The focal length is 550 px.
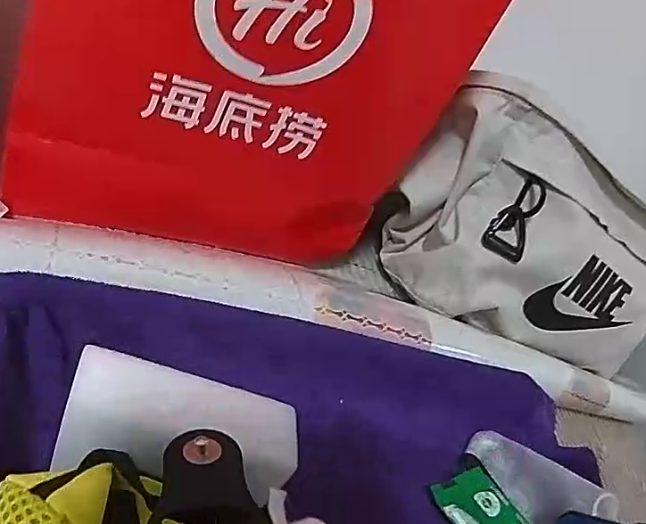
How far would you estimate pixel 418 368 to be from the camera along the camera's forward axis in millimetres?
306

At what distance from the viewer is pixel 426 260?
1.267 feet

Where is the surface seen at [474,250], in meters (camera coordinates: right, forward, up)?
(0.104, 0.372, 0.012)

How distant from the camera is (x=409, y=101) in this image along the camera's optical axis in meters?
0.303

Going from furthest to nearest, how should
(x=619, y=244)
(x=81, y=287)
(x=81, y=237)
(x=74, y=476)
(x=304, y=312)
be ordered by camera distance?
(x=619, y=244)
(x=304, y=312)
(x=81, y=237)
(x=81, y=287)
(x=74, y=476)

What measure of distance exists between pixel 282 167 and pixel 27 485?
222mm

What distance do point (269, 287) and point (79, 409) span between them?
0.133 m

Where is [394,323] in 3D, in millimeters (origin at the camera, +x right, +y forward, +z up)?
(41, 313, -34)

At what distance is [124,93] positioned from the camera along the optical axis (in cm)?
25.5

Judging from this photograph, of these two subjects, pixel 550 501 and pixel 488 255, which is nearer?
pixel 550 501

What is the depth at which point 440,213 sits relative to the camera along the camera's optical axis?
1.266 ft

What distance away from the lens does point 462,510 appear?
0.259 meters

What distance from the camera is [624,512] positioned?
39.8cm

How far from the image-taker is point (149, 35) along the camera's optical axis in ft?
0.782

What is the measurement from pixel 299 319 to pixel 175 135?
115 millimetres

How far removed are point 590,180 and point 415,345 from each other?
0.208 m

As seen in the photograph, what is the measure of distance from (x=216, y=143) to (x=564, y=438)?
35.2cm

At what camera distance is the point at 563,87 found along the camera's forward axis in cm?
47.3

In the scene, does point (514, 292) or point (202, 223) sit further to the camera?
point (514, 292)

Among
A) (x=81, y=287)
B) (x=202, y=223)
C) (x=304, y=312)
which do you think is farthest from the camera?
(x=202, y=223)

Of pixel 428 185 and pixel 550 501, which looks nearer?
pixel 550 501

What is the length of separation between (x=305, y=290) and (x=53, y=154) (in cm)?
15.2

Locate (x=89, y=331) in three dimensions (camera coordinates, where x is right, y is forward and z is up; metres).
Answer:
(-0.096, 0.211, -0.026)
